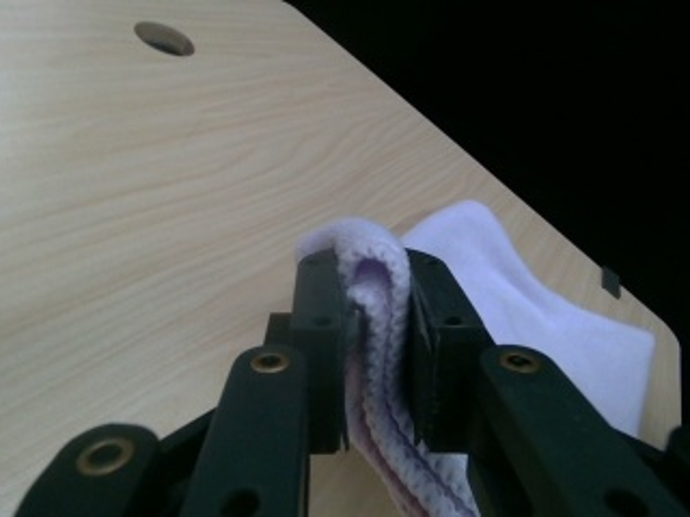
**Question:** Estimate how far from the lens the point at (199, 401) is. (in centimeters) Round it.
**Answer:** 20

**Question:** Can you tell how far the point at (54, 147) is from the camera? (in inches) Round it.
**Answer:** 10

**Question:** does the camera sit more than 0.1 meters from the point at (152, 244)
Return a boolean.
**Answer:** true

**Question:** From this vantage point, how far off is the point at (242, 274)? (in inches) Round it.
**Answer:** 10

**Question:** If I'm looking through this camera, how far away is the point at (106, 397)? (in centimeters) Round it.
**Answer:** 19

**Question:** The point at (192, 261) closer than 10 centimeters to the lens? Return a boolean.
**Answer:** false

